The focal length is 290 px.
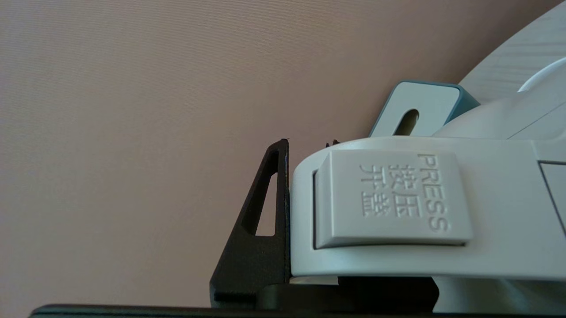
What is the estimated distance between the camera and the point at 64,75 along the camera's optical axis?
30.4cm

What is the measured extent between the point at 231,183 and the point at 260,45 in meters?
0.196

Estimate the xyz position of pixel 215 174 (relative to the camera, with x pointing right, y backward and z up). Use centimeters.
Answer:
(-9.8, -41.0, -1.7)

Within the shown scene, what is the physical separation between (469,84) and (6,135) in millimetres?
611

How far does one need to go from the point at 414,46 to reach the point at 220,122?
31.0 cm

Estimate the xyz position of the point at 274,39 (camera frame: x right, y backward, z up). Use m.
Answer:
(-0.012, -0.360, 0.154)

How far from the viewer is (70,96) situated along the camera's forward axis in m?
0.314

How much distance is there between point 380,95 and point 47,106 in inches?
17.04

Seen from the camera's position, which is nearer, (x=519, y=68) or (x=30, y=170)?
(x=30, y=170)

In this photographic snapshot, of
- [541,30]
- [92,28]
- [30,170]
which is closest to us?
[92,28]

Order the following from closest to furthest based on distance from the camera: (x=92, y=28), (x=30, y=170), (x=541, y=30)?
1. (x=92, y=28)
2. (x=30, y=170)
3. (x=541, y=30)

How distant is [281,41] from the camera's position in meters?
0.364

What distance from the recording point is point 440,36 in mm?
438

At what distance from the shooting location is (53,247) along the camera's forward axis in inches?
14.93

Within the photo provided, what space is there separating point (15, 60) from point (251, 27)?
0.245m

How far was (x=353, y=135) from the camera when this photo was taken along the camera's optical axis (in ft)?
1.505

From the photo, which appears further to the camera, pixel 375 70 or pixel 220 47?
pixel 375 70

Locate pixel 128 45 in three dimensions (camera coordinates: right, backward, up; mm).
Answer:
(-171, -312, 127)

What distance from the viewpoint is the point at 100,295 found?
434 millimetres

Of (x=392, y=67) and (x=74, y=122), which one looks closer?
(x=74, y=122)

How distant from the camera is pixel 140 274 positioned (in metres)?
0.442

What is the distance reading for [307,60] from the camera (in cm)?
38.5

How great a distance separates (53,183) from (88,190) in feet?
0.123
